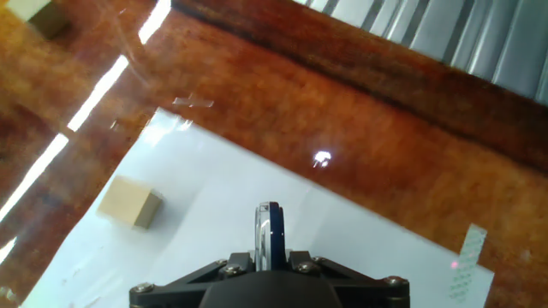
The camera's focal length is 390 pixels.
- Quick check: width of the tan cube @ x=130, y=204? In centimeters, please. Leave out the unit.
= 3.8
